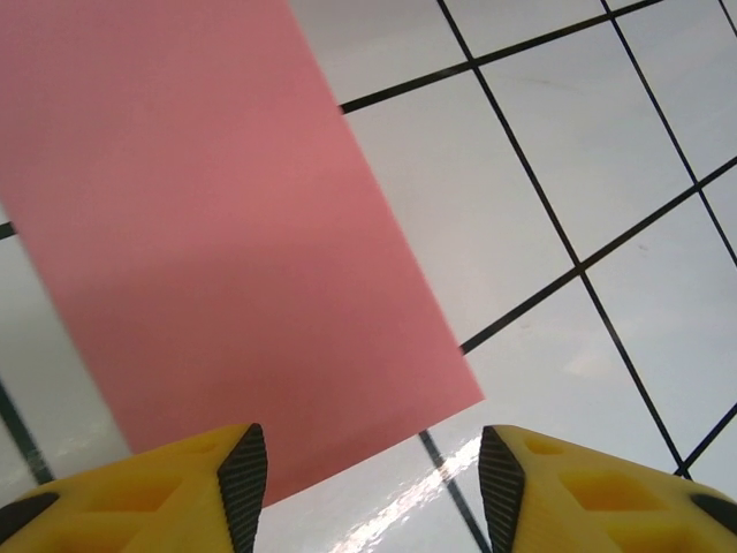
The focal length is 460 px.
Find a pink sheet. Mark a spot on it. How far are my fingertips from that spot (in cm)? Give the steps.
Where the fingertips would meet: at (373, 445), depth ≈ 9.4 cm
Pink sheet: at (190, 195), depth ≈ 14.4 cm
Forward = object depth − fingertip depth = 14.4 − 9.4 = 5.0 cm
Right of the fingertips ≈ -5.7 cm
Down from the fingertips ≈ -6.1 cm
Straight-line distance = √(forward² + right² + down²) = √(5.0² + (-5.7)² + (-6.1)²) = 9.7 cm
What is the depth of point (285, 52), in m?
0.164
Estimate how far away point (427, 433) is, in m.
0.159
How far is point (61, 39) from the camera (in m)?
0.138
